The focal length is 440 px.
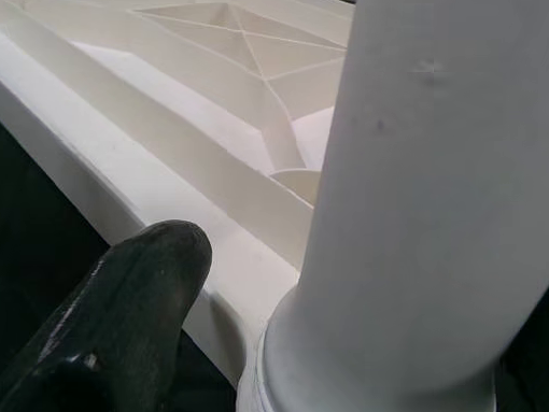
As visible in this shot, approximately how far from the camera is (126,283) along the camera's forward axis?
0.217 ft

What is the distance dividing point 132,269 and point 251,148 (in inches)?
5.43

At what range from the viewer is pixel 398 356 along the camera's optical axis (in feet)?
0.204

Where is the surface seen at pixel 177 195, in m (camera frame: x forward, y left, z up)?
(0.151, 0.033, 0.004)

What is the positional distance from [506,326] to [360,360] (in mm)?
22

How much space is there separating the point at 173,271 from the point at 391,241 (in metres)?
0.038

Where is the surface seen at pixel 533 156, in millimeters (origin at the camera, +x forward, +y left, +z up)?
(48, -30, 6)

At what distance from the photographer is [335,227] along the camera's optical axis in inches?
2.44

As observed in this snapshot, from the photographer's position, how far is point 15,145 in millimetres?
197

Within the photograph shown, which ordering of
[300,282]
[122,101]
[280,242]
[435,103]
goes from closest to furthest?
[435,103] → [300,282] → [280,242] → [122,101]

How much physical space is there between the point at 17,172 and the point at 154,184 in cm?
6.8

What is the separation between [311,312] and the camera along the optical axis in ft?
0.227

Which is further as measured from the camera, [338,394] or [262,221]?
[262,221]

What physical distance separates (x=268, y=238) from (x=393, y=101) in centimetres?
8.6

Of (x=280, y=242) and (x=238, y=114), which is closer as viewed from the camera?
(x=280, y=242)

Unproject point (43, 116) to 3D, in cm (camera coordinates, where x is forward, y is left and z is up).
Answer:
(17.8, 9.3, 3.6)

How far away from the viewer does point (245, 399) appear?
0.082 metres

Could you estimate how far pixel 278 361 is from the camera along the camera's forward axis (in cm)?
7.6

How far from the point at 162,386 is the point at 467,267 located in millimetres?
49

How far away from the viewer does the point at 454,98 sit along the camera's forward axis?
47 mm

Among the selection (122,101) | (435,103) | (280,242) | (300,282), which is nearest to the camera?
(435,103)

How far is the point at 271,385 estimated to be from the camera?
76 mm

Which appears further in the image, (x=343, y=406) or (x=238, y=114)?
(x=238, y=114)
